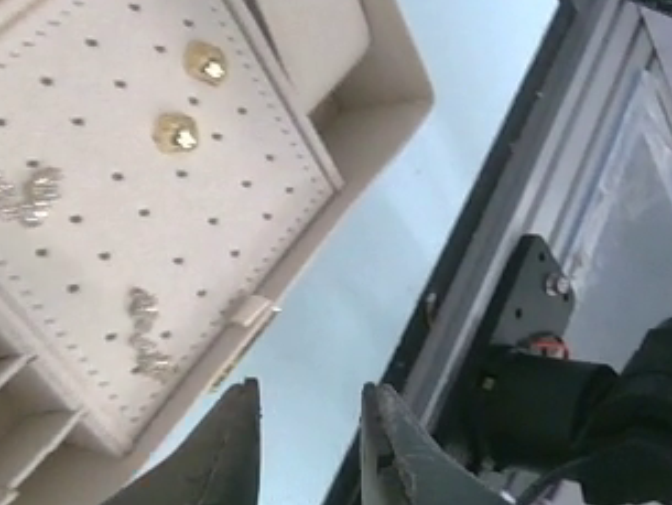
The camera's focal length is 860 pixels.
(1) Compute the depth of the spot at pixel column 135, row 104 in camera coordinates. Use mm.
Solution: 219 mm.
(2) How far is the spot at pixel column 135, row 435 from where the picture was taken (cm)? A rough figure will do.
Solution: 22 cm.
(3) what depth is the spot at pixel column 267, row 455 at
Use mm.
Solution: 359 mm.
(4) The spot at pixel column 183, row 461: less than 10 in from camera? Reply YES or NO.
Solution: YES.
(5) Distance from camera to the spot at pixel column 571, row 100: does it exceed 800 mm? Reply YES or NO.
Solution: NO.
